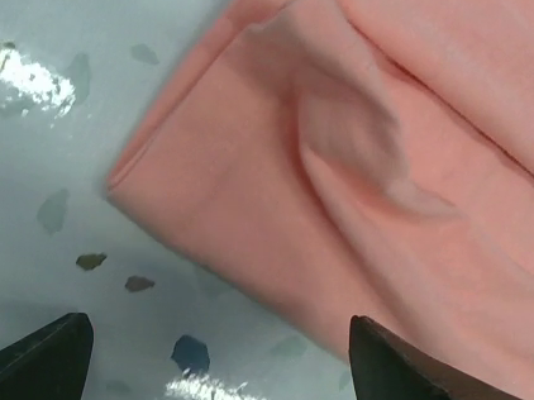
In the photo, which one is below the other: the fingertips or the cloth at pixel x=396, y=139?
the fingertips
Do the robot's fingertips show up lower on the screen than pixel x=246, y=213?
yes
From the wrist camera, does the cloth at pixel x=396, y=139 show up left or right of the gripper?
right
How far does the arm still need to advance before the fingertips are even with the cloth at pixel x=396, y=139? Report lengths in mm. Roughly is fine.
52 millimeters
